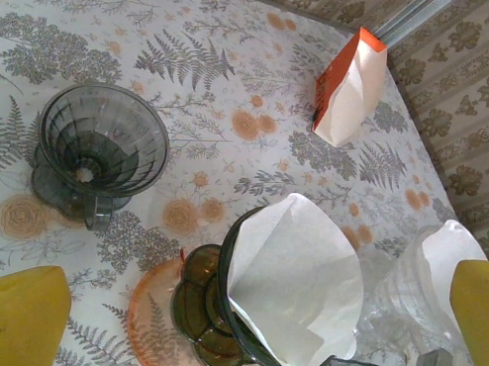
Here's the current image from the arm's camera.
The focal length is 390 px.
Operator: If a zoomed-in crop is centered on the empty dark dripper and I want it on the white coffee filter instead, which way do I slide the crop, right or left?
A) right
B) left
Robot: A
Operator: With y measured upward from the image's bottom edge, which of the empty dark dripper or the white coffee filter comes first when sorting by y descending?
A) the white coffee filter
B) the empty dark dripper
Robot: B
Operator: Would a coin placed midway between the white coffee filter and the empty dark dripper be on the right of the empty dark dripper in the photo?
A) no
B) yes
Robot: B
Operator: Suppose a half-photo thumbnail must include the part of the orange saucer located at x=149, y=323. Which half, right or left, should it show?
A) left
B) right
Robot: A
